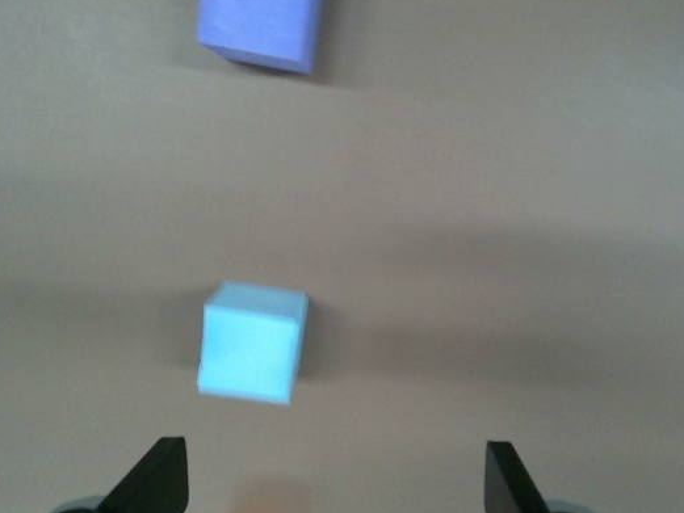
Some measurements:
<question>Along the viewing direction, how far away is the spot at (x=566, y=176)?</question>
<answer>The camera is 36.7 centimeters from the spot at (x=566, y=176).</answer>
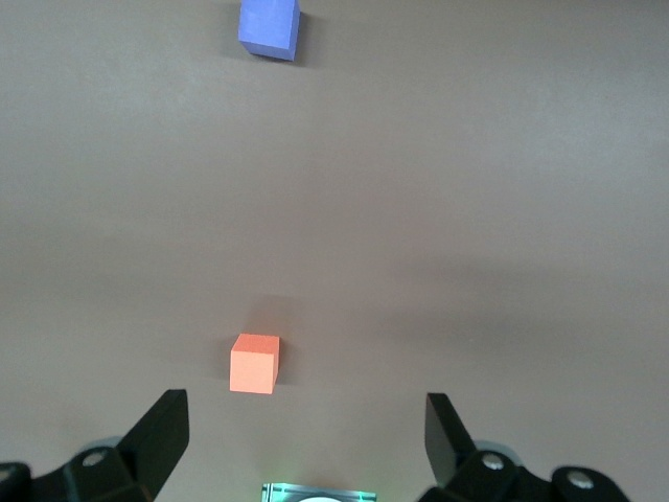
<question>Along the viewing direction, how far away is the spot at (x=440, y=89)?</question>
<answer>The camera is 53.5 centimeters from the spot at (x=440, y=89).</answer>
